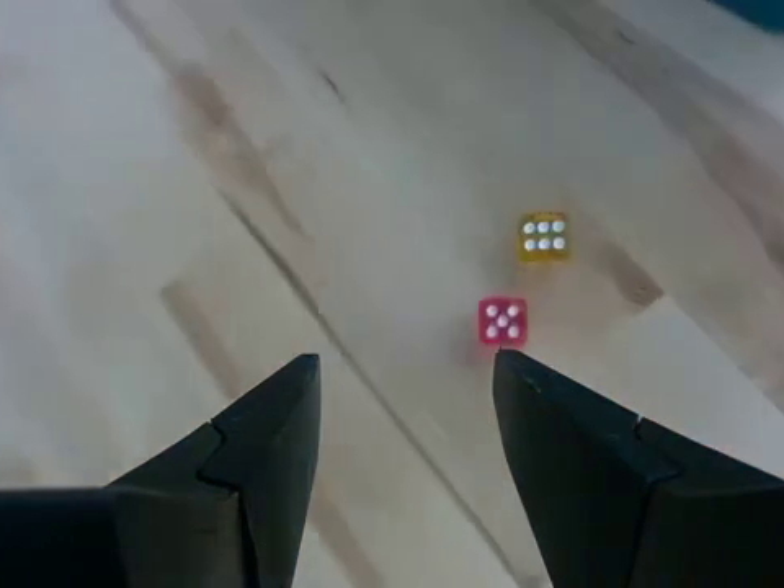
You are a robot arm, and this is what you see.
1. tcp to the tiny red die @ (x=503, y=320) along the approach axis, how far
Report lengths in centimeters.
I'd say 4.6 cm.
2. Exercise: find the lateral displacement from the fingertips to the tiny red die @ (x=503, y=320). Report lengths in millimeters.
My estimate is 28 mm to the right.
